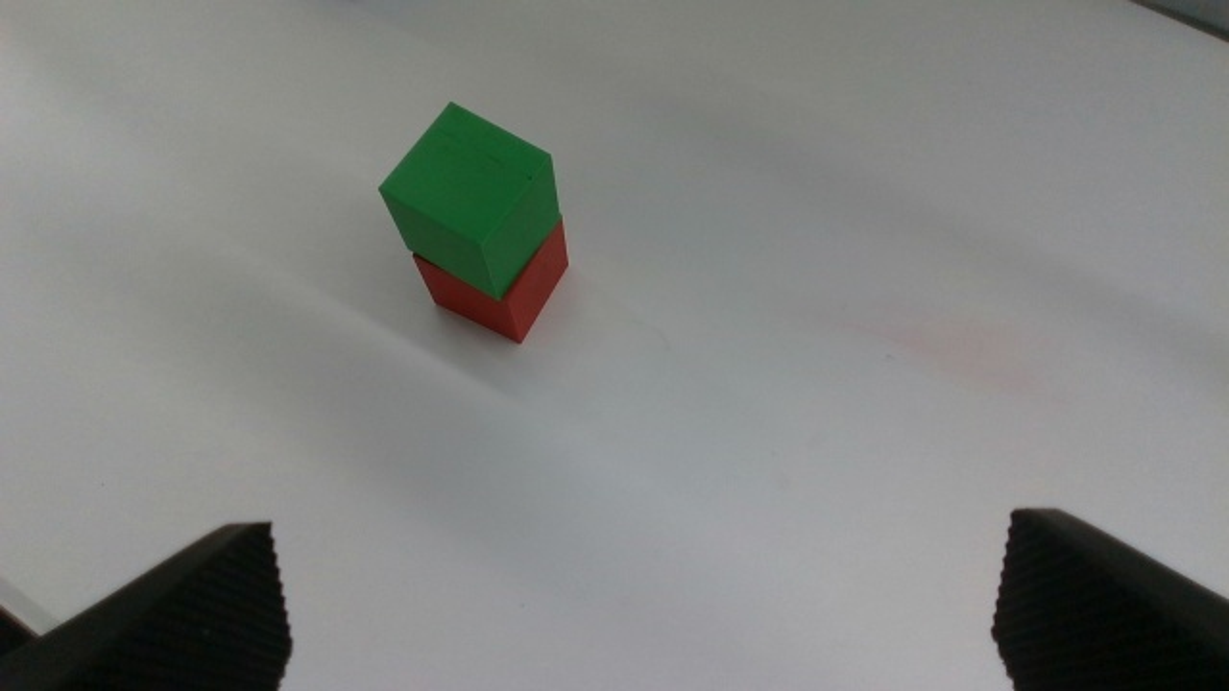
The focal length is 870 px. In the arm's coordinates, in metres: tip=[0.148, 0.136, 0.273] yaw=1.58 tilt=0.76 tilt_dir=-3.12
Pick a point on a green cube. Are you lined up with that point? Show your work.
Green cube: at (467, 190)
Spot straight below the gripper: (637, 672)
Error right in the image ≈ -0.067 m
Error up in the image ≈ 0.170 m
Image right, in the arm's axes = (cos(yaw), sin(yaw)) = (cos(1.58), sin(1.58)) = (-0.009, 1.000)
Image up, in the arm's axes = (-sin(yaw), cos(yaw)) = (-1.000, -0.009)
Move = error right × image right + error up × image up = -0.067 × (-0.009, 1.000) + 0.170 × (-1.000, -0.009) = (-0.169, -0.069) m
Target = tip + move = (0.148, 0.136) + (-0.169, -0.069) = (-0.021, 0.067) m
Length of the move = √((-0.169)² + (-0.069)²) = 0.183 m
Lined up (within 0.02 m)? 0.183 ≥ 0.02, so no
